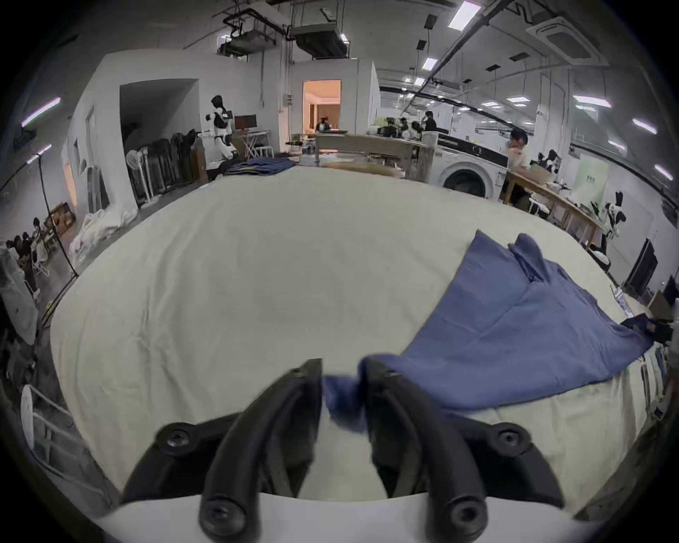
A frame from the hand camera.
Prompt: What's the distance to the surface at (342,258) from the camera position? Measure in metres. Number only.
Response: 0.309

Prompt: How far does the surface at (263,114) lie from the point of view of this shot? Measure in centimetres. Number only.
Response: 423.6

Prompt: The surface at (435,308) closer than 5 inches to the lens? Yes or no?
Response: No.

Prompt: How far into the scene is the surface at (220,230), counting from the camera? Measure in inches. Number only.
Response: 14.1

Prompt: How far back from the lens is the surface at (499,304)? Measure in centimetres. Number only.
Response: 23.9

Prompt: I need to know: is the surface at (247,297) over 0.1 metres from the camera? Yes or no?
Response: Yes.

